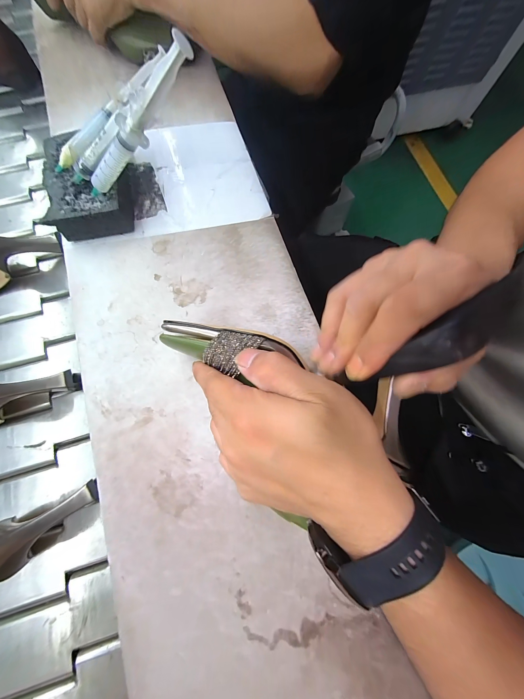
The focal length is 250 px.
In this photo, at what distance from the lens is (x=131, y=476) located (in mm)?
225

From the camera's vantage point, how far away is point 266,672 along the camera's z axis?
7.45 inches

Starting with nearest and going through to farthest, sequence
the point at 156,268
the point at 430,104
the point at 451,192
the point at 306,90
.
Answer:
1. the point at 156,268
2. the point at 306,90
3. the point at 430,104
4. the point at 451,192

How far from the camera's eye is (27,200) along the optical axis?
37.2 centimetres

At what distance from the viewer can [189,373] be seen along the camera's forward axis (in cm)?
25.4

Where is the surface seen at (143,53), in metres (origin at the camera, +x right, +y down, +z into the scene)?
(-0.172, -0.430, 0.359)

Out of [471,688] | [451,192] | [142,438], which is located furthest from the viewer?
[451,192]

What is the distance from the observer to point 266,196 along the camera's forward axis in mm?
320

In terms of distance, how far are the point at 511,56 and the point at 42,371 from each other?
6.658 feet

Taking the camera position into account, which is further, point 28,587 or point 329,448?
point 28,587

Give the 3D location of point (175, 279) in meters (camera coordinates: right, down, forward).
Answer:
(-0.098, -0.079, 0.281)

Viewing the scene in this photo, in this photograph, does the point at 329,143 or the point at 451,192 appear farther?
the point at 451,192

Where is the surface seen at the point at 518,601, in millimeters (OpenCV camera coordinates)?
(789, 775, 760)

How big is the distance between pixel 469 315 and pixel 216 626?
289mm

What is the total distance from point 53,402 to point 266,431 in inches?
11.93

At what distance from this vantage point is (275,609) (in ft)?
0.664

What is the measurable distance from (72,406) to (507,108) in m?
2.222

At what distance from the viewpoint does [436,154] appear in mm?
1371

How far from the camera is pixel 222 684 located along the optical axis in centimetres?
18.6

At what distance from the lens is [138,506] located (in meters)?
0.219

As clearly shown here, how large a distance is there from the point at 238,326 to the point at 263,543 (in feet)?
0.665

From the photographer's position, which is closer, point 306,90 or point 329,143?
point 306,90

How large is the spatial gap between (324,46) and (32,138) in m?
0.463
